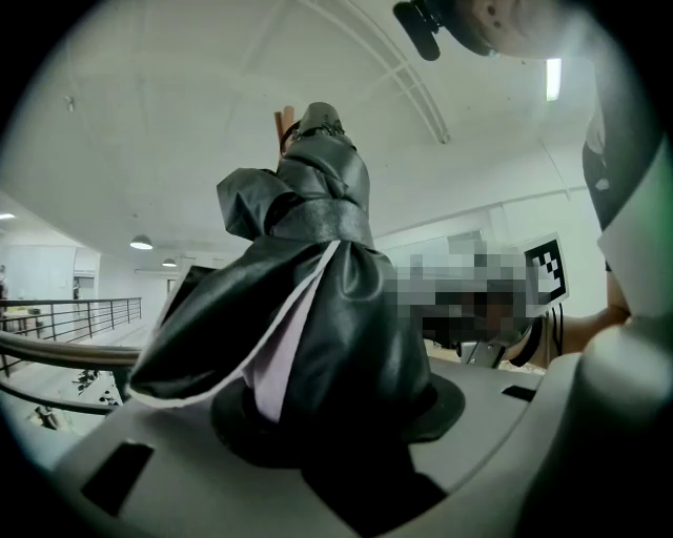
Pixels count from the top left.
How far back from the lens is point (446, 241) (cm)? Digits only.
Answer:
353.3
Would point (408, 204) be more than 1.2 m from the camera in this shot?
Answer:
Yes.
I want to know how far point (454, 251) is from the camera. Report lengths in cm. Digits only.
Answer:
344.1
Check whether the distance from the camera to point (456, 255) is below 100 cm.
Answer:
No.
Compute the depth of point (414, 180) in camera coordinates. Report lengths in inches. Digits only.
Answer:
94.4
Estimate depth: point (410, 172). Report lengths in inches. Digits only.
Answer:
95.2
